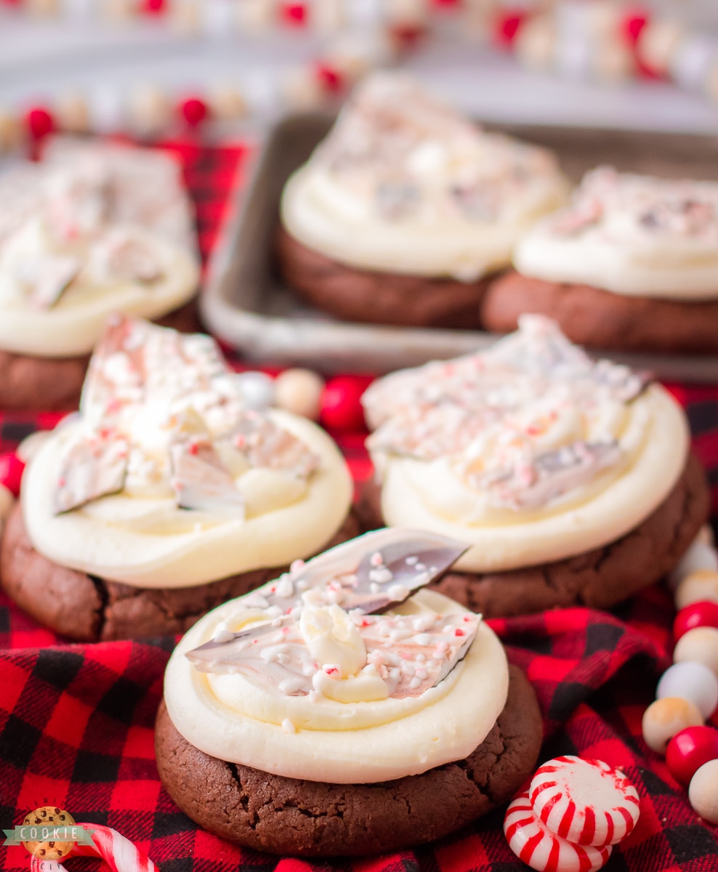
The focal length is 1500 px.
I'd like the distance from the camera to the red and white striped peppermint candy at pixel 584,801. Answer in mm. About 334 mm.
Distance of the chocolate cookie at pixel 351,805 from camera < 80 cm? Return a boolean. True
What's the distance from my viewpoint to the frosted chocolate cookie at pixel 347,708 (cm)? About 33.2 cm.
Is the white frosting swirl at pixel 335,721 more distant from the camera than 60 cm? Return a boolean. False
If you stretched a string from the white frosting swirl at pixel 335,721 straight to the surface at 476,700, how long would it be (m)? About 0.033 m.
